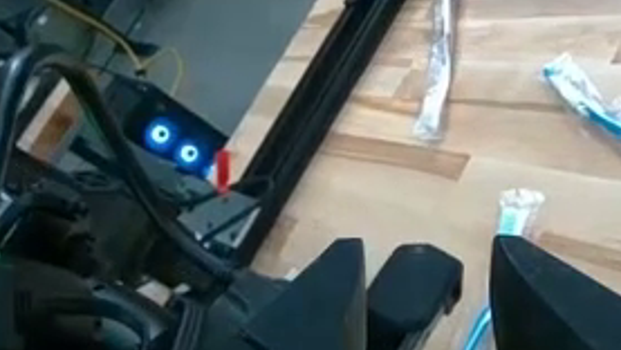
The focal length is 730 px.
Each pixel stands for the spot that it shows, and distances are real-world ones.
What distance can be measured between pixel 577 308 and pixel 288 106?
701mm

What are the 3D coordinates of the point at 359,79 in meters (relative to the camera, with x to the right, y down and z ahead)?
(0.051, -0.097, 0.735)

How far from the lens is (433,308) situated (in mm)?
263

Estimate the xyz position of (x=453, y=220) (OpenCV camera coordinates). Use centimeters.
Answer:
(10.6, 3.3, 52.9)

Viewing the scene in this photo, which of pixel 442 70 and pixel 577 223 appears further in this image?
pixel 442 70

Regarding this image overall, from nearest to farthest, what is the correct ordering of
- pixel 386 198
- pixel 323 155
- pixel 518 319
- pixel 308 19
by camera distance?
pixel 518 319, pixel 386 198, pixel 323 155, pixel 308 19

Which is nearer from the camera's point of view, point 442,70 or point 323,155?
point 442,70

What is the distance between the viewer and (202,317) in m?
0.22

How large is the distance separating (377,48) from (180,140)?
1587 mm

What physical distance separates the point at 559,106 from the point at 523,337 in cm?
45.5

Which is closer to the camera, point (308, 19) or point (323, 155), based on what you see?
point (323, 155)

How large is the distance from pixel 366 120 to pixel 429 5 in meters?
0.14

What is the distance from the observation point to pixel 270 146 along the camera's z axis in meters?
0.75

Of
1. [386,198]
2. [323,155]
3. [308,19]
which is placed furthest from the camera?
[308,19]

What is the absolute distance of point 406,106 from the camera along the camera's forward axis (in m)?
0.65

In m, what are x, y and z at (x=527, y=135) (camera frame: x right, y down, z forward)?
(0.159, -0.029, 0.519)

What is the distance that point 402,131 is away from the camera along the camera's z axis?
24.96 inches

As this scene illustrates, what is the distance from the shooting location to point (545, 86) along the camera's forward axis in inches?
20.95

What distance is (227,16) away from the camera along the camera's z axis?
3.77 meters

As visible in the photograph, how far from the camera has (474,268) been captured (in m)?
0.49

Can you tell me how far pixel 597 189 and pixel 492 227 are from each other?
79 millimetres

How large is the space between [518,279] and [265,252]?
0.61 metres

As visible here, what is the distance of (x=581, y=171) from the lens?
465 millimetres
